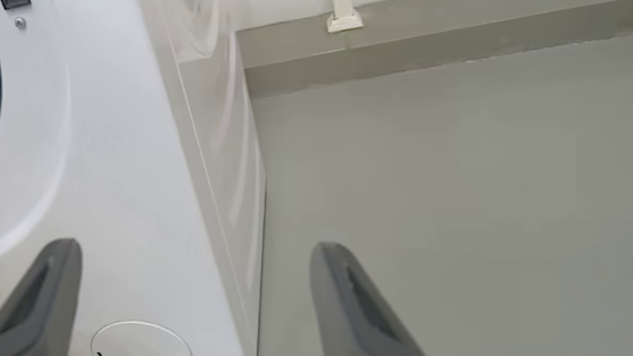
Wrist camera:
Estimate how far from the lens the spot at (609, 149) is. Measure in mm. about 891 millimeters
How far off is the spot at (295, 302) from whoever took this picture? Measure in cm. about 71.0 centimeters
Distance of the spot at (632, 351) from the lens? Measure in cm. about 61.0 centimeters
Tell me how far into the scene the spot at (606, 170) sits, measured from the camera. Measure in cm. about 85.1 centimeters
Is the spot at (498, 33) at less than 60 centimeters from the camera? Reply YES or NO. NO
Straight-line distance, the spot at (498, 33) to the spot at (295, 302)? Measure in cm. about 73.0 centimeters
